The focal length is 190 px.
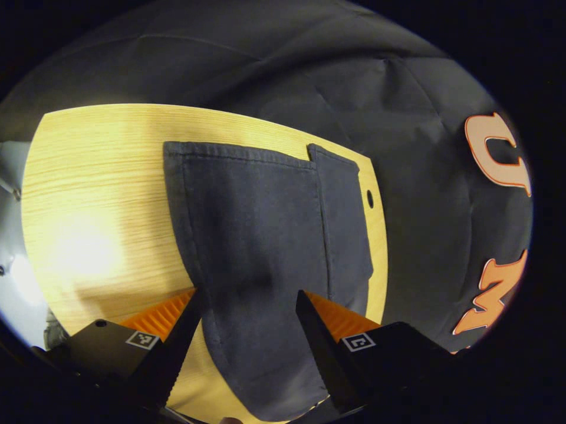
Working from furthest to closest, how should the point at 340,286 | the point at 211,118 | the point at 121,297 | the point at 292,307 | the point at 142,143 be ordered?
1. the point at 340,286
2. the point at 292,307
3. the point at 211,118
4. the point at 142,143
5. the point at 121,297

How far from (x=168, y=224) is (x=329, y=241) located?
254 mm

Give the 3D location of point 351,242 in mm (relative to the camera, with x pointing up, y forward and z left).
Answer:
(-74, 387, -151)

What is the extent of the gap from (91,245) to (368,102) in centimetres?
89.1

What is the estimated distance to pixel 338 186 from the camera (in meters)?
0.376

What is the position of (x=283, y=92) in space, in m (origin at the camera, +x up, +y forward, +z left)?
(0.563, 0.638, -0.030)

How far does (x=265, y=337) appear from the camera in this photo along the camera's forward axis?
0.596 feet

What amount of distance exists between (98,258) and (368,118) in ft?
2.908

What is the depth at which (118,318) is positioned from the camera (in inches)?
3.30

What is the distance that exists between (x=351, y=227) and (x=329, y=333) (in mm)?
334

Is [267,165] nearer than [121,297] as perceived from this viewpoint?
No

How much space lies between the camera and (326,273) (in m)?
0.296

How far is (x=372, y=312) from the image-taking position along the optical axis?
538mm

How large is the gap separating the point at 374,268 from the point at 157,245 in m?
0.590

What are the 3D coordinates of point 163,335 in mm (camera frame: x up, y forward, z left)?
(-77, 66, 61)

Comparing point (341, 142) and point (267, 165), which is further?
point (341, 142)

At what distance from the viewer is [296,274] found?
238 millimetres

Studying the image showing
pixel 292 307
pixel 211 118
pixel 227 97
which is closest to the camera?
pixel 211 118

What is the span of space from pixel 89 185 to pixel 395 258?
895 mm

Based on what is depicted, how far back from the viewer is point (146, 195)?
12.6 cm

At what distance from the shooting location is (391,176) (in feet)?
2.174

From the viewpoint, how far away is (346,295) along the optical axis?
34.8cm

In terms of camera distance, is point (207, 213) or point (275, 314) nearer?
point (207, 213)
